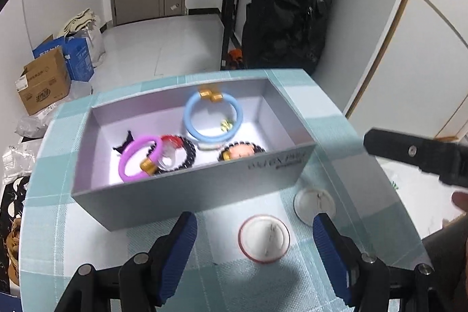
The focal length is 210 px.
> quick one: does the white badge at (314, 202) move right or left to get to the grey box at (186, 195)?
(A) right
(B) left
(B) left
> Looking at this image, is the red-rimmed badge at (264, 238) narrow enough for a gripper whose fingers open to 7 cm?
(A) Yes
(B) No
(A) Yes
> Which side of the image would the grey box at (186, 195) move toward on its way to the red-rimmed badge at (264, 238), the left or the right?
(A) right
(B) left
(A) right
